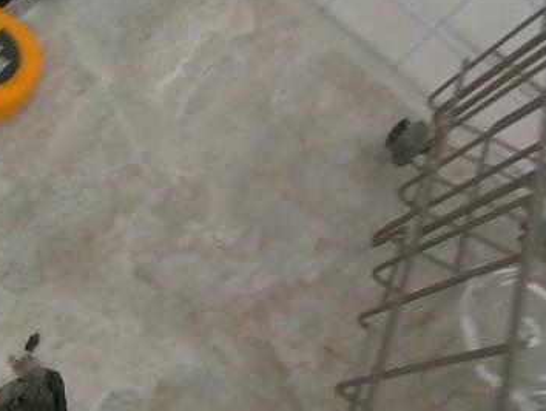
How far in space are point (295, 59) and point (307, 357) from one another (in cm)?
20.5

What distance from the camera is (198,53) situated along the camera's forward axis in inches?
15.28

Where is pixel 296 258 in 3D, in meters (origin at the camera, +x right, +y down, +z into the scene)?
(0.015, 0.032, 0.364)

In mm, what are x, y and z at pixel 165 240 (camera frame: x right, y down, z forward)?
(-56, 18, 332)

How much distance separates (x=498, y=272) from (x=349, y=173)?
16.9 centimetres

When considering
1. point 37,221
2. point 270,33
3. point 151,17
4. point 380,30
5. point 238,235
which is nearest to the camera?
point 37,221

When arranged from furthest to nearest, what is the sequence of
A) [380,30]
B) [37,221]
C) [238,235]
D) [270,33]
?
[380,30] > [270,33] > [238,235] > [37,221]

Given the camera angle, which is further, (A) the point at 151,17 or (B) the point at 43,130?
(A) the point at 151,17

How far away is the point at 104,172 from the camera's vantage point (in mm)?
331

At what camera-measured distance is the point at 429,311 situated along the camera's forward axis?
27.7 cm

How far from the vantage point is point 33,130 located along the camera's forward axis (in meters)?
0.323

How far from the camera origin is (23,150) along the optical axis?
0.317 meters

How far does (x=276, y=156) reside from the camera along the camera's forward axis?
15.20 inches

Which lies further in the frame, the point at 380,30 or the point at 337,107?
the point at 380,30

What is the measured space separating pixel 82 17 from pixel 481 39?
0.921 ft

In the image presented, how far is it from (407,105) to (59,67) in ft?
0.820

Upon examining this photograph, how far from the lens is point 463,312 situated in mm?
241

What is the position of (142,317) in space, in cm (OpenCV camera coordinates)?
(-6.4, 5.5, 31.2)

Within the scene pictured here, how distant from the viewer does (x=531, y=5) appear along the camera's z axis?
405mm

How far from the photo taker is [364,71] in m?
0.453

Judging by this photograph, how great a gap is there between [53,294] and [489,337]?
0.200 m

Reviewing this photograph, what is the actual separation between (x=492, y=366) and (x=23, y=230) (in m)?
0.222

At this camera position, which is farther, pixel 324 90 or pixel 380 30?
pixel 380 30
